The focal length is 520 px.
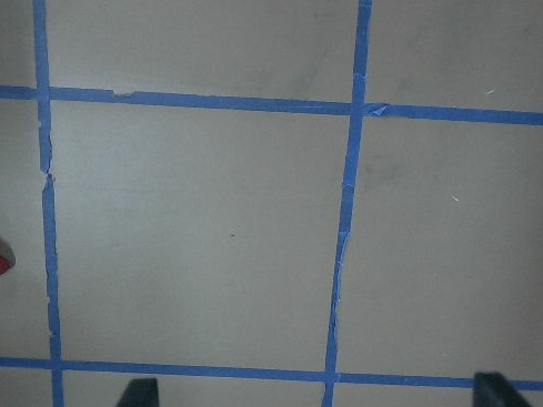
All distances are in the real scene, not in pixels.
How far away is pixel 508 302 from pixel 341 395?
167mm

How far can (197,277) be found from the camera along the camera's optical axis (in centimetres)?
43.5

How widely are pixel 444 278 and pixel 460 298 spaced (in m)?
0.024

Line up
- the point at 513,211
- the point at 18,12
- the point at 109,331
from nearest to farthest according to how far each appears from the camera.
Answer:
the point at 18,12 → the point at 513,211 → the point at 109,331

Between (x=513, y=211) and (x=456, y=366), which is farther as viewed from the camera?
(x=456, y=366)

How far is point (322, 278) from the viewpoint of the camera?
0.435 metres

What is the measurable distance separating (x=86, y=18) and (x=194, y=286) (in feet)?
0.745

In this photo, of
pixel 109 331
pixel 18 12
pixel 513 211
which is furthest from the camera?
pixel 109 331

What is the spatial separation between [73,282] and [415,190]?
0.966ft

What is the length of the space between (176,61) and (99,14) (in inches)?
2.54

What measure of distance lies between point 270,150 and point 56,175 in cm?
17.2

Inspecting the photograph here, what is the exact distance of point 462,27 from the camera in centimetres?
38.4

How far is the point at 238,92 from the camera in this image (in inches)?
15.60

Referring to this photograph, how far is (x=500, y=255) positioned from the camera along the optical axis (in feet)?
1.412

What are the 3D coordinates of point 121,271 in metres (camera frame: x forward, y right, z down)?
(0.433, -0.126, 0.057)

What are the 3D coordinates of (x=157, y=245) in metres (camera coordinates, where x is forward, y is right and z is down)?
(0.428, -0.095, 0.035)

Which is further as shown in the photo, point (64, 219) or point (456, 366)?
point (456, 366)

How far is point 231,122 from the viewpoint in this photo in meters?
0.402

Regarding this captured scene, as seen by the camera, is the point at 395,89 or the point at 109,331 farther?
the point at 109,331

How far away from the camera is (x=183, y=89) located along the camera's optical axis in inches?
15.58

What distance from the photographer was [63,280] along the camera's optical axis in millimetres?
435

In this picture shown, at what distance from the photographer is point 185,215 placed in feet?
1.382

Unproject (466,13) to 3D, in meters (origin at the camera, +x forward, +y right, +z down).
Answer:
(0.382, 0.145, -0.141)
